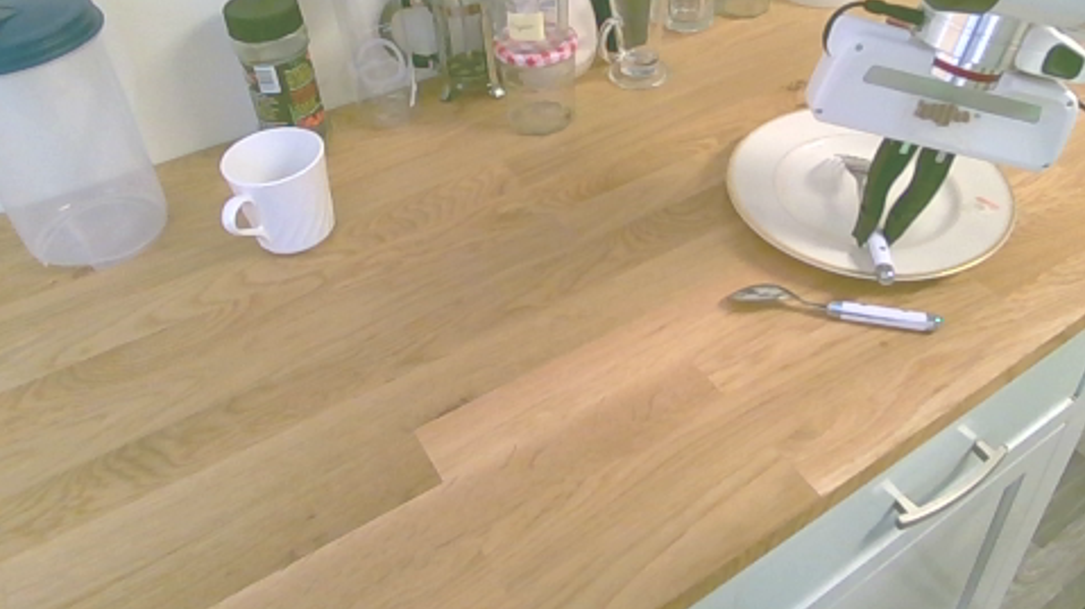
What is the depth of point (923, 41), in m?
0.640
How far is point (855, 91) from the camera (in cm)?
65.5
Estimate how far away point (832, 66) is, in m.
0.647
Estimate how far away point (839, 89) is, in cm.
65.4
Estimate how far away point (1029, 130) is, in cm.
66.4
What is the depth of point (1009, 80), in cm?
64.2
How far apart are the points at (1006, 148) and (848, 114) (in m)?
0.125
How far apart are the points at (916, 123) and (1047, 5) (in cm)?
17.5
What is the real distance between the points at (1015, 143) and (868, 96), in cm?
12.1
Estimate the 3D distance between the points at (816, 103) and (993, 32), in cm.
12.9
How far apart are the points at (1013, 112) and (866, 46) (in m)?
0.126
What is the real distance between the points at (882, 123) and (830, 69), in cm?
6.1
